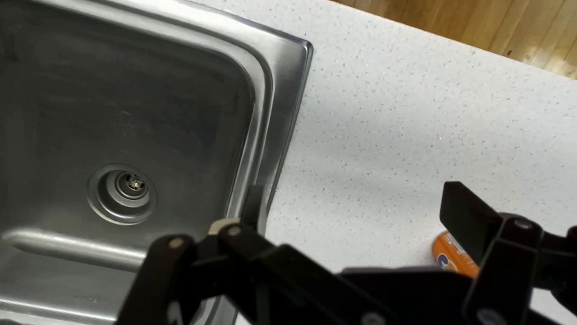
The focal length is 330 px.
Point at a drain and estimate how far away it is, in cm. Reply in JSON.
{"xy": [121, 190], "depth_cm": 58.4}
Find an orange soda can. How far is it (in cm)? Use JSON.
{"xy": [451, 256], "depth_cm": 40.7}
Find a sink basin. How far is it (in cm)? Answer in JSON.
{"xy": [151, 87], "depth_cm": 48.1}
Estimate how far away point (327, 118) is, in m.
0.376
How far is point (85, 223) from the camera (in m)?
0.574
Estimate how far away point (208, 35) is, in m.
0.339
